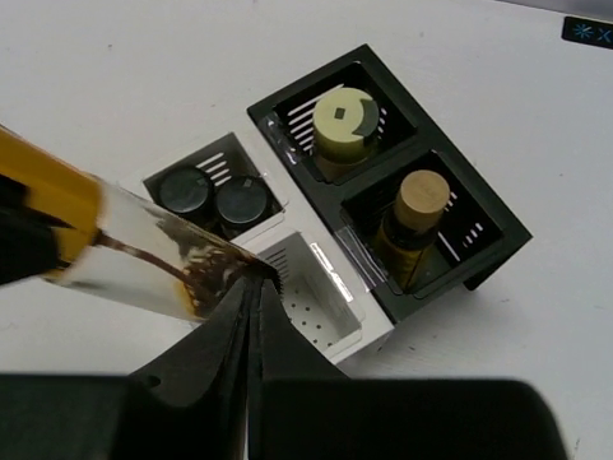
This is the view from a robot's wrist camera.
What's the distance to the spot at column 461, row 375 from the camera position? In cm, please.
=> 42.0 centimetres.
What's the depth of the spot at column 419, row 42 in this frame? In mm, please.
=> 548 millimetres.
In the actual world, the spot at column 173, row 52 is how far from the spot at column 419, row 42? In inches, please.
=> 10.7 inches.
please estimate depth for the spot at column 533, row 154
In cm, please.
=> 49.5 centimetres.
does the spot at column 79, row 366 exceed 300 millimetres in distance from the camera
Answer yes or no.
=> Yes.
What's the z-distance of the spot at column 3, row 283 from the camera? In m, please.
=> 0.142 metres.
